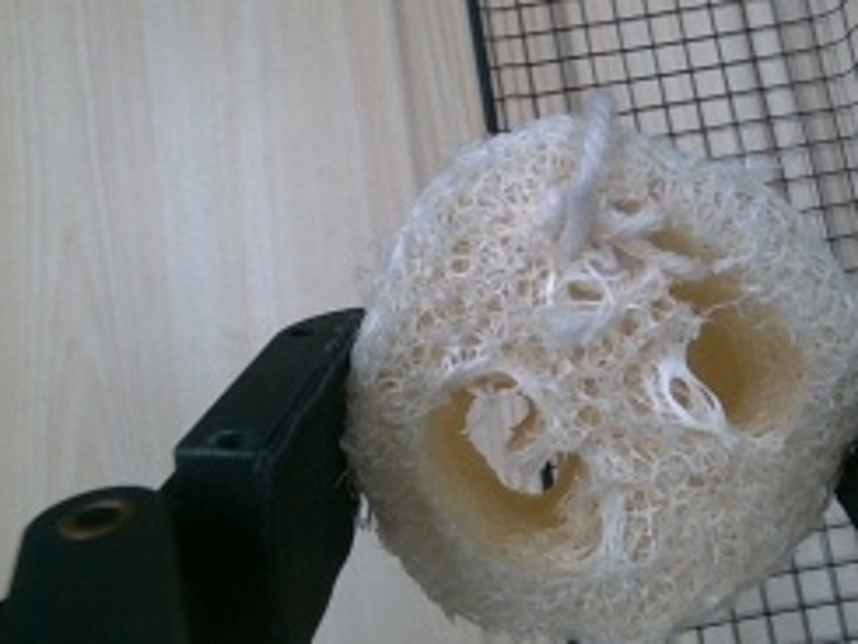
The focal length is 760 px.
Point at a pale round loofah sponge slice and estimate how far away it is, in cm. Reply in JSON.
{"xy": [611, 376], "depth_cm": 7.2}
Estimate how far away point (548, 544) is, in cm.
7.5
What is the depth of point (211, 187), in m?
0.299
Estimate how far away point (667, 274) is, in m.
0.072
